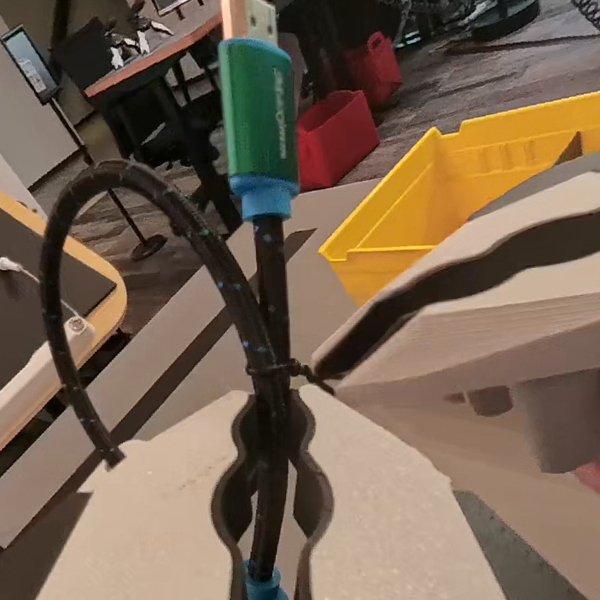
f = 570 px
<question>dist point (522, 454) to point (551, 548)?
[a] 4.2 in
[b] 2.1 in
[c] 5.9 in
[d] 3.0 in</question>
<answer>d</answer>
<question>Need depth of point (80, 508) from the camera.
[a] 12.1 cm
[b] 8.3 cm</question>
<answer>b</answer>
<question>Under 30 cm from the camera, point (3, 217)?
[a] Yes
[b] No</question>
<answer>b</answer>
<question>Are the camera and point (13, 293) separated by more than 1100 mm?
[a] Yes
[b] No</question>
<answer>b</answer>
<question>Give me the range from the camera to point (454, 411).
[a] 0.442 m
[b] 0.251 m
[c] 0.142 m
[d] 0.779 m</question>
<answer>a</answer>
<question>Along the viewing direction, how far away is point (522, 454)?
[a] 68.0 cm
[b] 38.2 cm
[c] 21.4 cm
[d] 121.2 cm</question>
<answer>b</answer>
